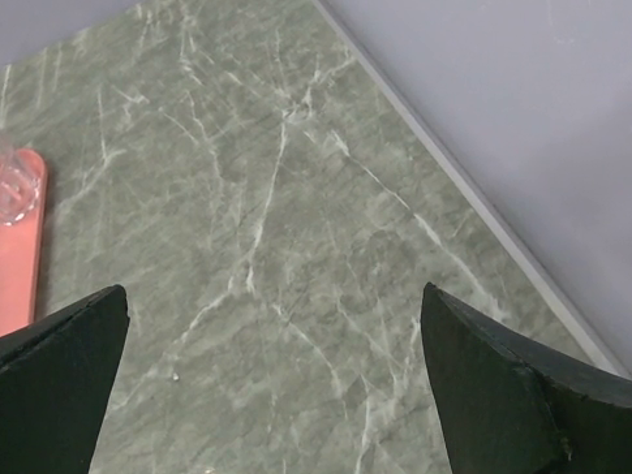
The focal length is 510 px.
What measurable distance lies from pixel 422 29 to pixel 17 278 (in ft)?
1.290

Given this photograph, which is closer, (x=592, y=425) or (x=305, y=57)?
(x=592, y=425)

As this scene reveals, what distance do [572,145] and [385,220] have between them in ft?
0.485

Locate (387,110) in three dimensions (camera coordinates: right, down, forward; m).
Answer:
(0.063, -0.112, 0.457)

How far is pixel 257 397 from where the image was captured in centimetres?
36.0

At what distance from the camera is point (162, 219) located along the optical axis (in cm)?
43.8

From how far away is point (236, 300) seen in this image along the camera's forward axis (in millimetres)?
395

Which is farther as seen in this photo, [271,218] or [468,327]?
[271,218]

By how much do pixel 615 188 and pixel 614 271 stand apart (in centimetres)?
6.4

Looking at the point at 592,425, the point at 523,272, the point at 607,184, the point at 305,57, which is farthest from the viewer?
the point at 305,57

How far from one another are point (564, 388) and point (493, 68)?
0.996 ft

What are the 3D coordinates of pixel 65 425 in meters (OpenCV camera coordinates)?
(-0.054, 0.041, 0.108)

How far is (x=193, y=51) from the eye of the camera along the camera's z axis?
52.4 cm

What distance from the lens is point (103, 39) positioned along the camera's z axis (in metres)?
0.552

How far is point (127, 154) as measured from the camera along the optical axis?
475 mm

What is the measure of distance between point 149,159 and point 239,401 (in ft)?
0.787

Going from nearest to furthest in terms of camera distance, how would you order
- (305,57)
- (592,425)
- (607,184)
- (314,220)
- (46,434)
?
(592,425)
(46,434)
(607,184)
(314,220)
(305,57)

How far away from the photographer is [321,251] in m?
0.404

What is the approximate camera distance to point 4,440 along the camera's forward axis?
0.278 ft

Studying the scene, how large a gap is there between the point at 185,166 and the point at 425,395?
0.280m

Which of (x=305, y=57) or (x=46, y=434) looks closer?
(x=46, y=434)

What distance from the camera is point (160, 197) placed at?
448mm

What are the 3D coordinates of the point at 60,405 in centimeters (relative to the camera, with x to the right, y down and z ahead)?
(-5.4, 3.6, 10.5)
